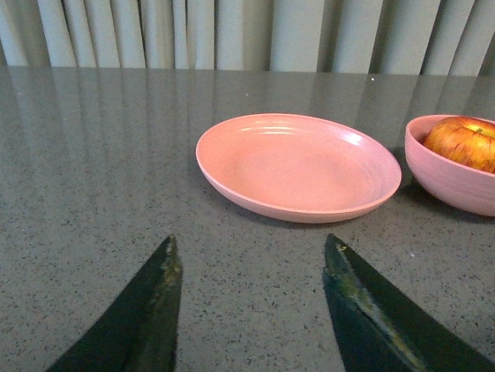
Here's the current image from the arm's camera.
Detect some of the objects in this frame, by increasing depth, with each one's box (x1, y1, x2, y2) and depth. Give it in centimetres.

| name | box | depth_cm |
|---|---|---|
| pink bowl | [405, 115, 495, 216] | 27.3 |
| red yellow apple | [424, 116, 495, 173] | 30.0 |
| pink plate | [196, 113, 401, 223] | 35.9 |

